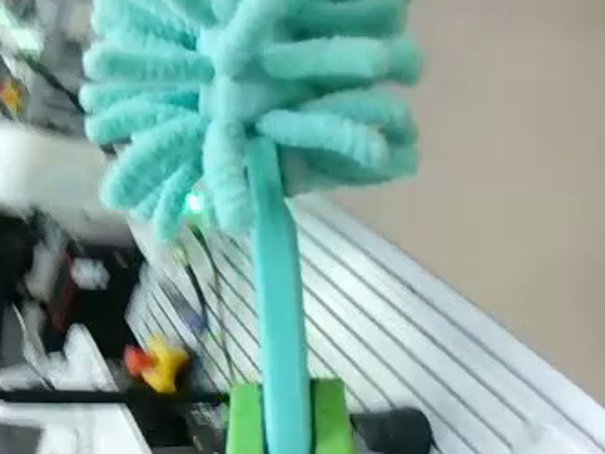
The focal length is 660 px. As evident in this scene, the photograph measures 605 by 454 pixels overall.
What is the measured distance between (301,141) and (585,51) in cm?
35.7

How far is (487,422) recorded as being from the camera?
0.52 meters

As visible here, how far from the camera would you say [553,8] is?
17.36 inches

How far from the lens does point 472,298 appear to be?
47.7 cm

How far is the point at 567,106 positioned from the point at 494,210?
3.62 inches

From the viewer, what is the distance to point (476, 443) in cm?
52.4

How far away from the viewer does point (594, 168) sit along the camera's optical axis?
16.00 inches

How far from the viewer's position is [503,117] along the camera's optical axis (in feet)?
1.55

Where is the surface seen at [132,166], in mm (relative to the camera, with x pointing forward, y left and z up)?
(141, 37, 13)

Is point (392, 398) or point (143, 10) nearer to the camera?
point (143, 10)

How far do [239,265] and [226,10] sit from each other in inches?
31.98

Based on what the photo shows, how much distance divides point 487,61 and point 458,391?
0.27 meters

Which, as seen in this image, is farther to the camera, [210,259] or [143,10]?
[210,259]

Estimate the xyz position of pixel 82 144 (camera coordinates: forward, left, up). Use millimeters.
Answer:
(902, 309, 119)

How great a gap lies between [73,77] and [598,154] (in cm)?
220.5

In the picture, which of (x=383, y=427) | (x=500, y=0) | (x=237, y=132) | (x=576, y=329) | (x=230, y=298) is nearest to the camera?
(x=237, y=132)

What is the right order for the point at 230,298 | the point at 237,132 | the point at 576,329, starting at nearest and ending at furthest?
the point at 237,132
the point at 576,329
the point at 230,298

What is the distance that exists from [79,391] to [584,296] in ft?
1.57

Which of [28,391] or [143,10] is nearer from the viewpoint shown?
[143,10]

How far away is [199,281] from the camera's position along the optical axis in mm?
1024

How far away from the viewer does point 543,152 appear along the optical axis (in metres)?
0.44

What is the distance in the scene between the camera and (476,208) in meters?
0.48

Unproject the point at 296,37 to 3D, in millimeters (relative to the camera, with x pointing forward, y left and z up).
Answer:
(140, 1, 41)
